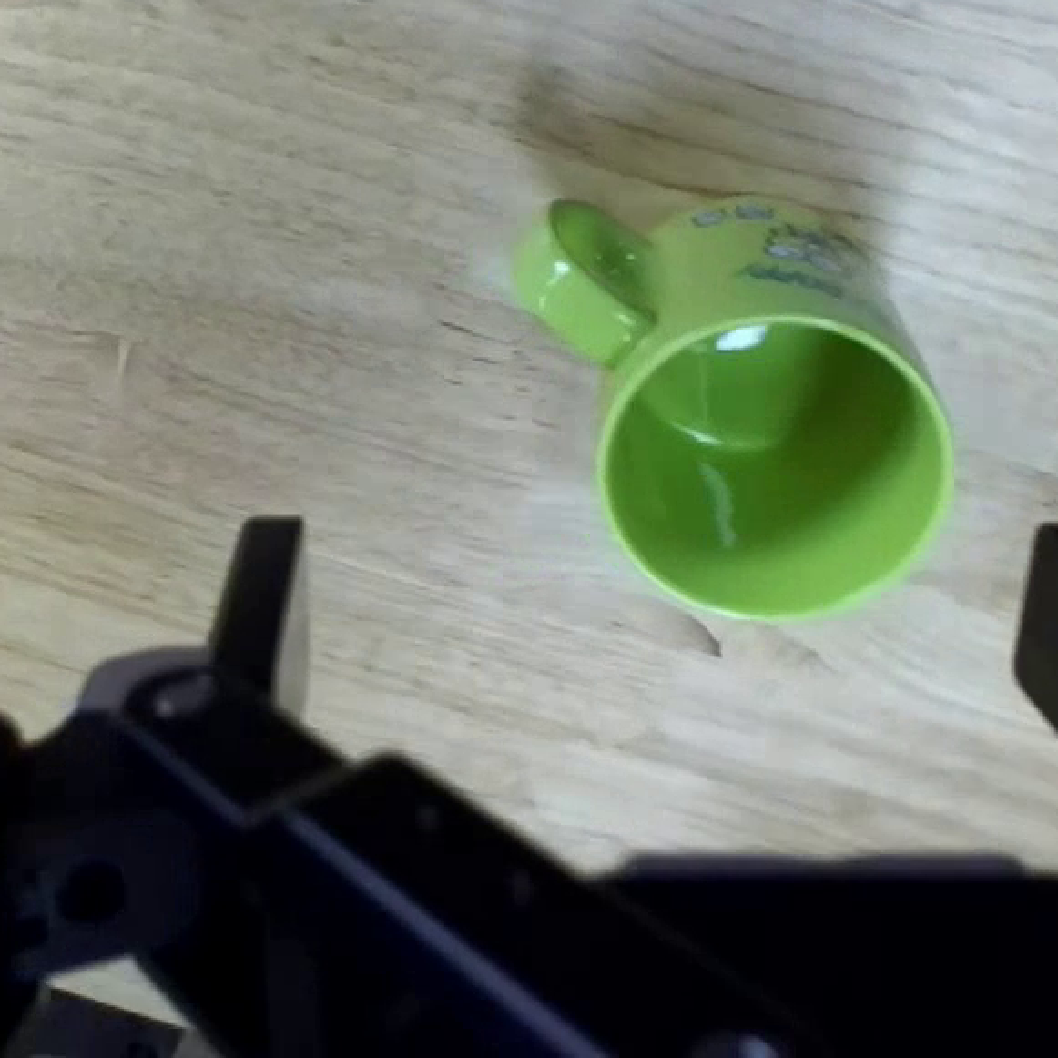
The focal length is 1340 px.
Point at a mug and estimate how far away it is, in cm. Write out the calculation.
Pixel: (774, 459)
Opposite edges: (675, 218), (835, 609)
Size in the image = √((835 - 675)² + (609 - 218)²) = 422 px
Physical size ≈ 11.7 cm
Depth = focal length × physical size / size in the image = 1340 × 11.7 / 422 = 37.2 cm
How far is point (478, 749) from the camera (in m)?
0.50
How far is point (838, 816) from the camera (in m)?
0.49
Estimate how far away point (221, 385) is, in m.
0.44
